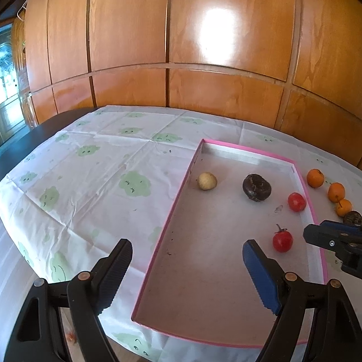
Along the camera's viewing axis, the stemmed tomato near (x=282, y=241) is 16.2 cm out.
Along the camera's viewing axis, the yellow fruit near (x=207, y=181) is 24.0 cm out.
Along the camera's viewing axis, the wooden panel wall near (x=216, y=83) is 47.3 cm out.
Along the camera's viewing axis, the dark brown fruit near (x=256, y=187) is 22.3 cm out.
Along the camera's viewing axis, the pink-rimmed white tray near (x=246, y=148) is 30.3 cm out.
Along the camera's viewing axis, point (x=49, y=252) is 16.7 cm out.
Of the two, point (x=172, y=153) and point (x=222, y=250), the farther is point (x=172, y=153).
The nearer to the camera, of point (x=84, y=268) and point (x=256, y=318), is point (x=256, y=318).
